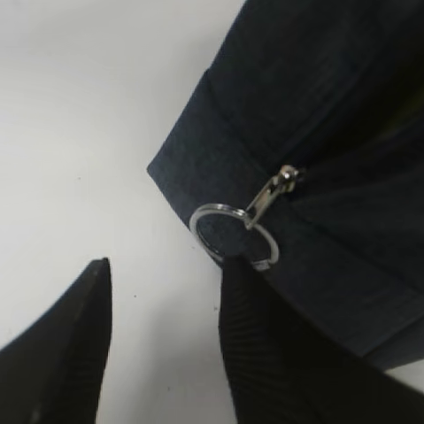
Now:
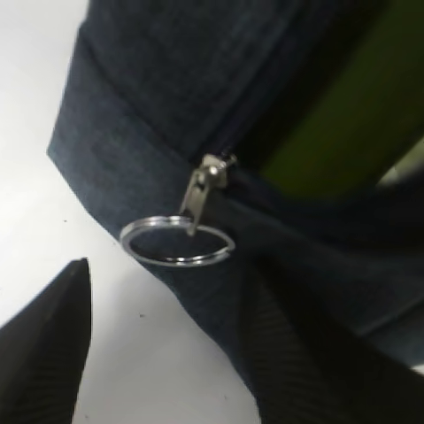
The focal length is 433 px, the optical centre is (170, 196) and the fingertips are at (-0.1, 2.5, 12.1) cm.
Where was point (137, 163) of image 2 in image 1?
[227, 174]
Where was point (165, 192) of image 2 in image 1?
[242, 198]
